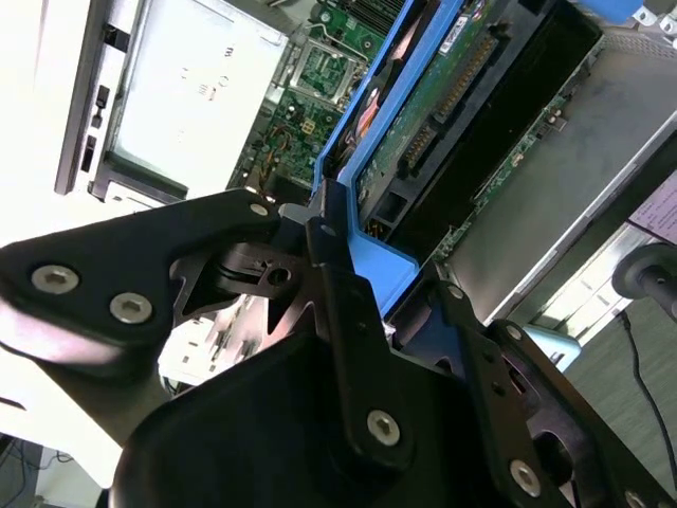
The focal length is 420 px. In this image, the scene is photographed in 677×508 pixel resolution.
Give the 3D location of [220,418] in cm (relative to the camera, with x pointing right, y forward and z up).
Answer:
(-1.7, 6.2, -2.5)

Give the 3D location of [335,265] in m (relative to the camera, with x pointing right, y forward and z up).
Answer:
(0.000, 0.103, -0.003)

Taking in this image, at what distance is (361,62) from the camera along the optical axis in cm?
37.7

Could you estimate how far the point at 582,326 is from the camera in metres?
0.572

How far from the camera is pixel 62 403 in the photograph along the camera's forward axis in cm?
6.4

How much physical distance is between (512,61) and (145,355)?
0.378 ft

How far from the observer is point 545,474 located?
0.233 feet

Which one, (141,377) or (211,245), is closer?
(141,377)

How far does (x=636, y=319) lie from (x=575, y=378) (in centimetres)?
36.6

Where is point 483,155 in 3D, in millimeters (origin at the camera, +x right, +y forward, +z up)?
(45, 128, 30)

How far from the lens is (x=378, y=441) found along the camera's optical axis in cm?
6.2

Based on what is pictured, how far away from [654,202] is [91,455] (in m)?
0.563

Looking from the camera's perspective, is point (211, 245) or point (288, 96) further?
point (288, 96)

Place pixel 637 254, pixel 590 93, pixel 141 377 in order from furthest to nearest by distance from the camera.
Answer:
pixel 637 254 → pixel 590 93 → pixel 141 377

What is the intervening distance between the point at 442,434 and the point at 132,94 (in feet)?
0.871

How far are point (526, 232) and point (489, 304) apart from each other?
0.070 metres

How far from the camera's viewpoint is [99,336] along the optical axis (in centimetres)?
6.2

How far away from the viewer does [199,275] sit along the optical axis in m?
0.099

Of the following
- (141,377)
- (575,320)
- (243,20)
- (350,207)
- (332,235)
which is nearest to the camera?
(141,377)

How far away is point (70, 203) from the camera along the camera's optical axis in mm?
283

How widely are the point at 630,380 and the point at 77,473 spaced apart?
2.552m

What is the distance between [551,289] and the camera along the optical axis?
0.322 m
